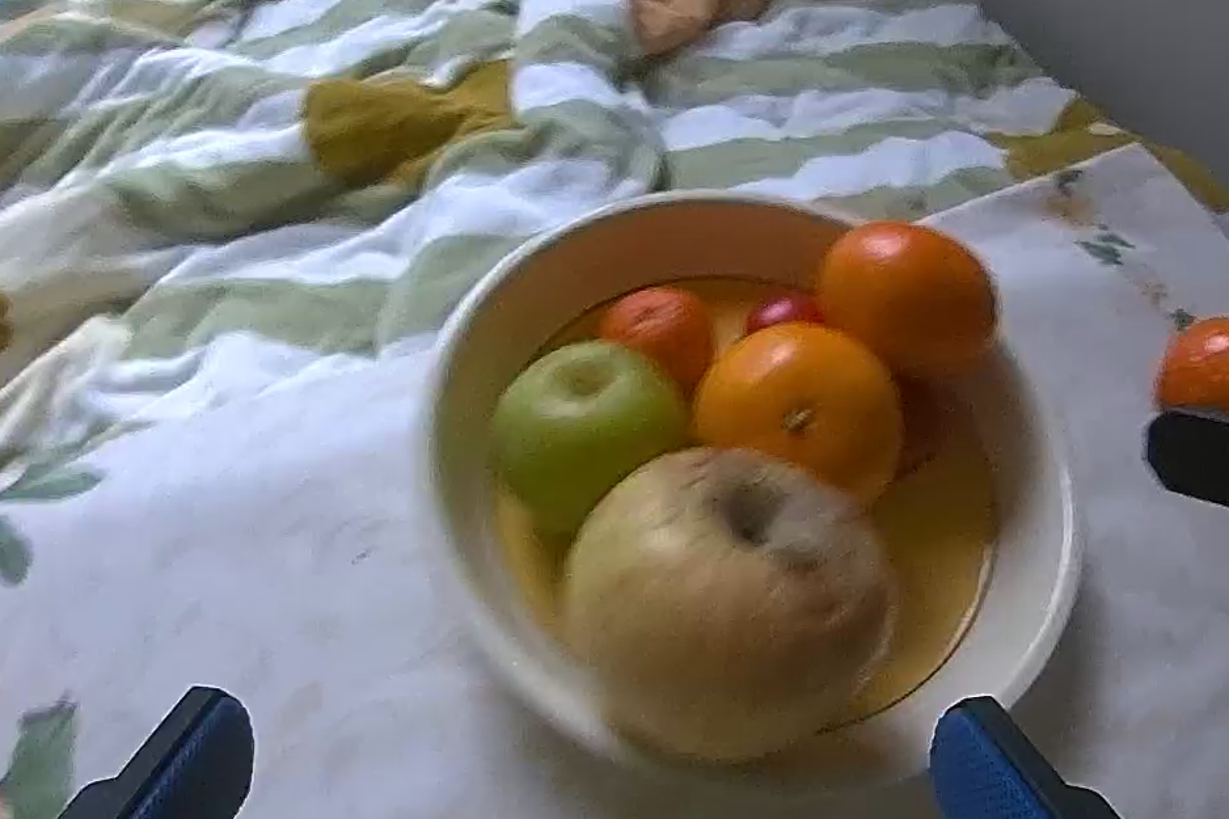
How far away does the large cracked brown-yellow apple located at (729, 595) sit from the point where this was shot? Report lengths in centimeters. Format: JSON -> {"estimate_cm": 14.9}
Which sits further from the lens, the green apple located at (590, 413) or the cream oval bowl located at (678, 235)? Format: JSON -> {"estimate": "cream oval bowl"}
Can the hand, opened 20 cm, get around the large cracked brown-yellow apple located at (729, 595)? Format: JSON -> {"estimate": true}
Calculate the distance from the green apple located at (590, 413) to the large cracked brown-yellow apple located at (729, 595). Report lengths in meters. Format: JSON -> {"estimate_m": 0.069}
